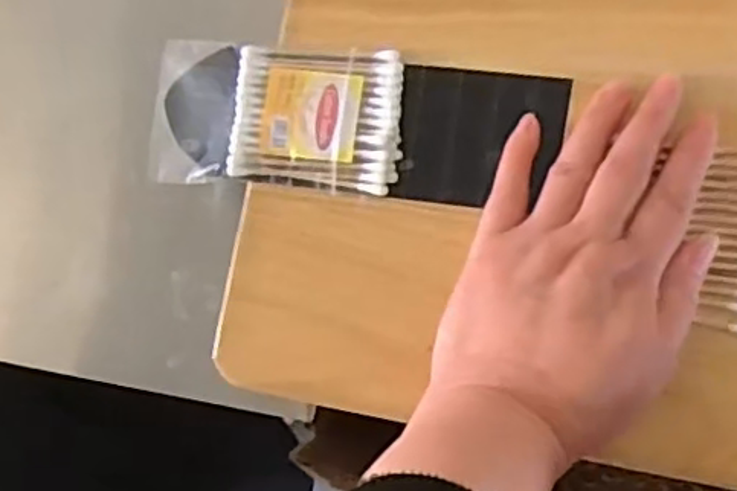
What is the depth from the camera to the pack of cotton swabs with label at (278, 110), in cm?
40.1
